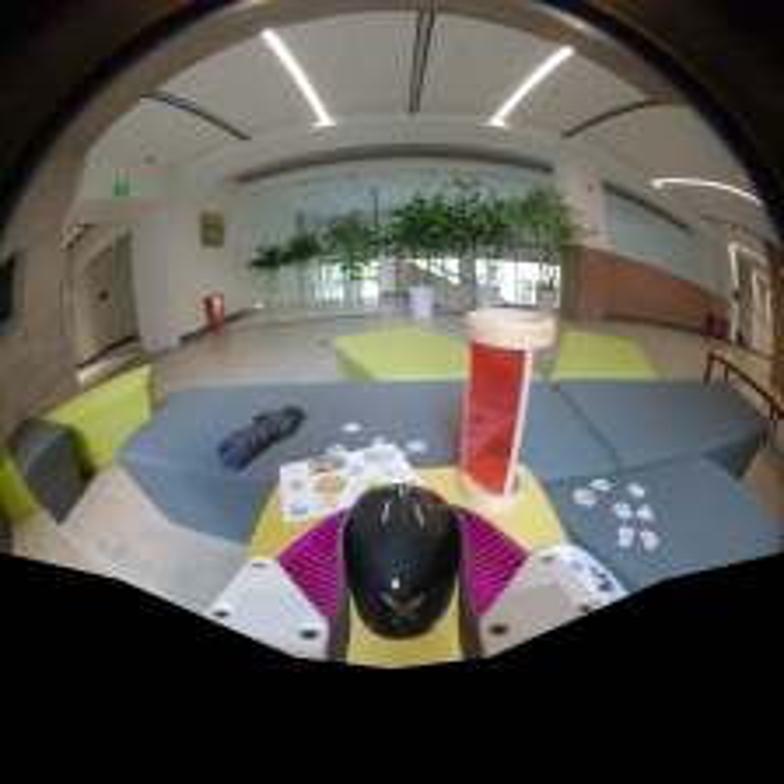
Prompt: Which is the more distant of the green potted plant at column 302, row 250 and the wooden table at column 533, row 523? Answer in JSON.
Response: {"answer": "green potted plant"}

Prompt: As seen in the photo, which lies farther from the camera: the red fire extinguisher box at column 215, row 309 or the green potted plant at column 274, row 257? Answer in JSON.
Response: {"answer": "green potted plant"}

